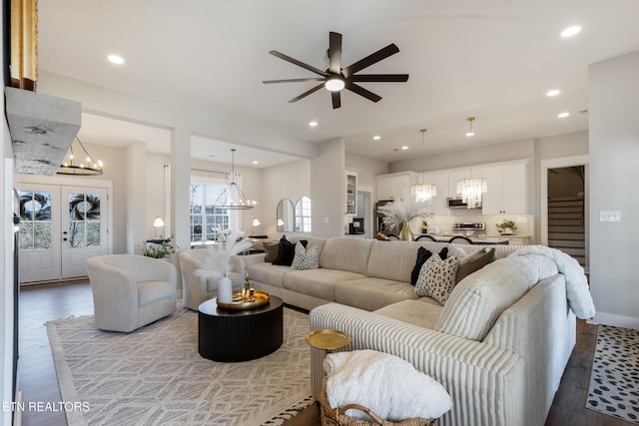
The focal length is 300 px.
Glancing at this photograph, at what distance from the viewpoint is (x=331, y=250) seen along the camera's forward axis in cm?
438

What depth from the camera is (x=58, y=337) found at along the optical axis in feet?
9.96

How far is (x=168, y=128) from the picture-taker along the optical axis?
4.47 m

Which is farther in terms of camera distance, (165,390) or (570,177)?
(570,177)

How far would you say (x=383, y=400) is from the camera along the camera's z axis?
1154 mm

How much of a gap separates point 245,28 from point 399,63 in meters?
1.69

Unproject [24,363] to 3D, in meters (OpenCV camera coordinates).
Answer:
(-2.48, 1.27, 2.52)

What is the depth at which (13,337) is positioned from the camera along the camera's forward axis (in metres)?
1.66

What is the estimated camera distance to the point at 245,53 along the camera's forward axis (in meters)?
3.15

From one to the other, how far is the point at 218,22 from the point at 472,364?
3.12 metres

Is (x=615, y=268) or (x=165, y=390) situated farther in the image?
(x=615, y=268)

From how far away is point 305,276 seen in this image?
3818 millimetres

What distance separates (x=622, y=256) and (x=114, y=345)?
533 cm

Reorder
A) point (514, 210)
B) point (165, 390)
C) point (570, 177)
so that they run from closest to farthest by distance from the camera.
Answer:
1. point (165, 390)
2. point (514, 210)
3. point (570, 177)

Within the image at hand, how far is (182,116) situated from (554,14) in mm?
4529

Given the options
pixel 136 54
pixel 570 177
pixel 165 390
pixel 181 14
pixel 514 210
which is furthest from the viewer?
pixel 570 177

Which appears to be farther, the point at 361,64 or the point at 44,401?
the point at 361,64

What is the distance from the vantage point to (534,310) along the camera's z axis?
1.41 metres

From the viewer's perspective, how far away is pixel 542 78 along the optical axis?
12.2 ft

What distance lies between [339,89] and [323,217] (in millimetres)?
3717

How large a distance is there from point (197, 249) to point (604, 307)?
505cm

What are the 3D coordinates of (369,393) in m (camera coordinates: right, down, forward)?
(0.20, 0.70, 1.16)

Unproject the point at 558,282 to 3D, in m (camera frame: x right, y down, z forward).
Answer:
(1.55, 0.45, 1.94)
